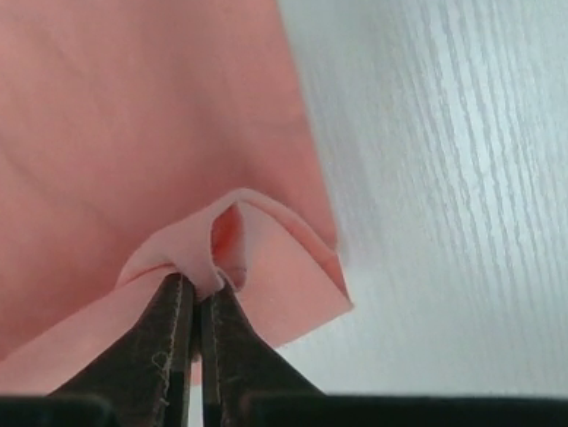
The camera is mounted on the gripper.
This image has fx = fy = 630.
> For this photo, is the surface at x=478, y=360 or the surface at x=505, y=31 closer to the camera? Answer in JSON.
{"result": "surface at x=505, y=31"}
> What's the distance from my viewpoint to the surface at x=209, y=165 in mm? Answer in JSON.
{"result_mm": 228}
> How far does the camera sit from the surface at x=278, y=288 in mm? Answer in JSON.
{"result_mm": 225}
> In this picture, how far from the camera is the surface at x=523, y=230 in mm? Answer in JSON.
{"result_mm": 233}
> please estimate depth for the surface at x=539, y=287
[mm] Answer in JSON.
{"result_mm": 239}
